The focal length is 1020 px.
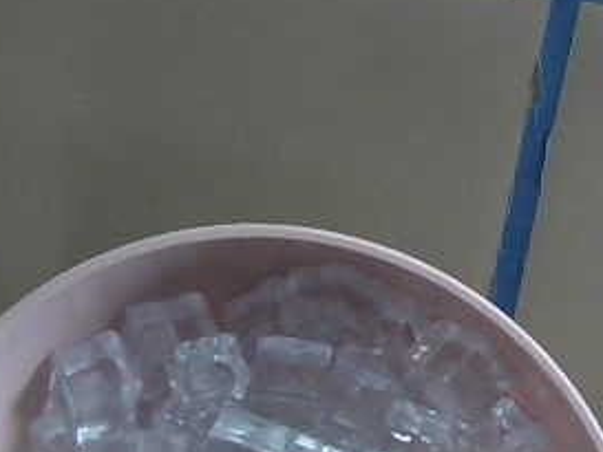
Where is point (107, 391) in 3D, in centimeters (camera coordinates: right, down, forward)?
(-5.6, 4.9, 31.7)

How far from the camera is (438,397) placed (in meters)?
0.309

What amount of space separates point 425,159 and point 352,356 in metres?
0.080

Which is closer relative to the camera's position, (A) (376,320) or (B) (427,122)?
(A) (376,320)

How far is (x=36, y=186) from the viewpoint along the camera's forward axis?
37.9cm

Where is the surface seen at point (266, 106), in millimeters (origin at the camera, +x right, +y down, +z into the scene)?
(-12, -42, 364)

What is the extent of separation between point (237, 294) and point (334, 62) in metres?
0.090

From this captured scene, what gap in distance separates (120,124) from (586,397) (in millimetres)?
190

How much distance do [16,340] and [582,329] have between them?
0.181 metres

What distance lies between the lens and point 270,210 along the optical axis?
0.365m

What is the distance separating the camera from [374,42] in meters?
0.356

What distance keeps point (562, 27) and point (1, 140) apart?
0.201m

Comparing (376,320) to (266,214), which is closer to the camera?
(376,320)

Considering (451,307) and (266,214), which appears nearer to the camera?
(451,307)

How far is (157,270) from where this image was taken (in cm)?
29.2

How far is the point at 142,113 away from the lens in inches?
14.63

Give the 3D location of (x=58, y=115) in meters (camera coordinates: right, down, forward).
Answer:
(-0.084, -0.039, 0.377)

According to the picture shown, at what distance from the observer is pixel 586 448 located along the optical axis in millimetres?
266

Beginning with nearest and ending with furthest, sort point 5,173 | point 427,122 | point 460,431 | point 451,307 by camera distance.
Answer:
point 451,307
point 460,431
point 427,122
point 5,173

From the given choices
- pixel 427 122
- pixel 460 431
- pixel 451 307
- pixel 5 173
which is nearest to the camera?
pixel 451 307

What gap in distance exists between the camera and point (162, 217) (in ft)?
1.221

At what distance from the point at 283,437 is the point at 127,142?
0.126 m

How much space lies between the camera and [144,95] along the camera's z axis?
0.371 m
